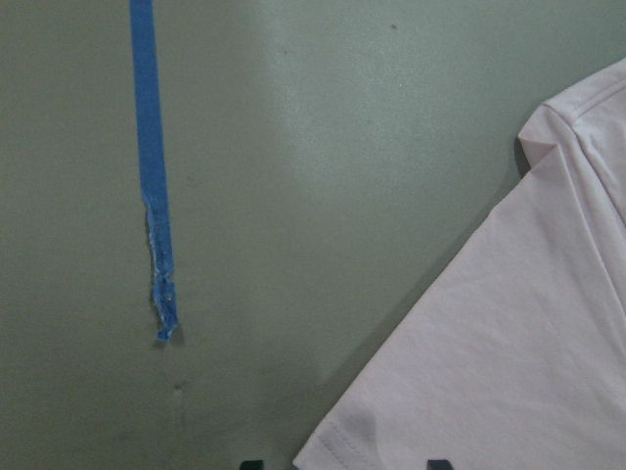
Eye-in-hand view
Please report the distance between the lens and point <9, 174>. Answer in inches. Seen from the camera, point <9, 174> lies at a depth of 6.8 in.
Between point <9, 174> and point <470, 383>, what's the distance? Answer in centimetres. distance from point <9, 174> to point <470, 383> is roughly 20.1 cm
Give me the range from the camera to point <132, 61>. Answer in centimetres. Relative to the camera, point <132, 61> sits at a depth of 19.6 cm.
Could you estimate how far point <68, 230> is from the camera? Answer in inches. In this image, the depth of point <68, 230> is roughly 6.8 in.
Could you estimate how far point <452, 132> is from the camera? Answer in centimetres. From the lens, point <452, 132> is about 21.9 cm away.
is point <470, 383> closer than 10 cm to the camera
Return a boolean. false
